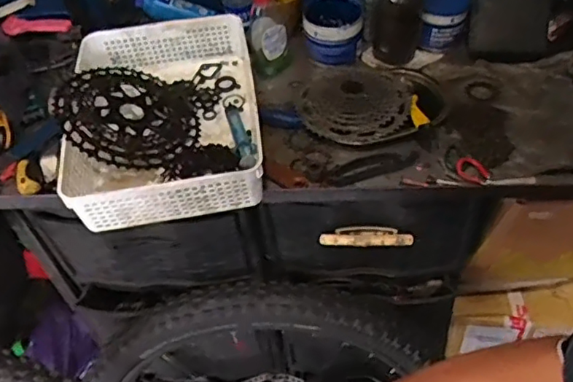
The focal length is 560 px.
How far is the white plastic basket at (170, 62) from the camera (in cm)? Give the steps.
Opposite edges: (159, 22), (159, 223)
Physical size ≈ 29.2 cm
Size in the image = 223 − 22 = 201 px
Depth = focal length × physical size ÷ size in the image = 560 × 29.2 ÷ 201 = 81.4 cm
